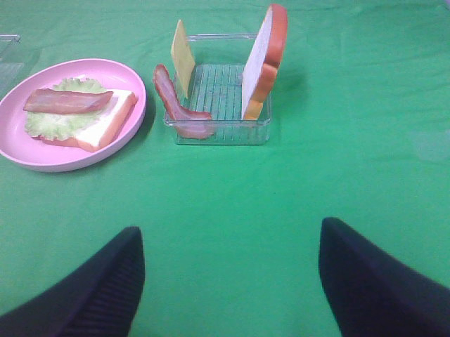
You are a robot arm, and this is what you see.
In the photo, does the plate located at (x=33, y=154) appear to the left of the hand?
(A) Yes (B) No
Answer: (A)
How much reach is still needed along the approach axis to get level with the plate?
(A) 2718 mm (B) 1362 mm (C) 342 mm (D) 682 mm
Answer: (C)
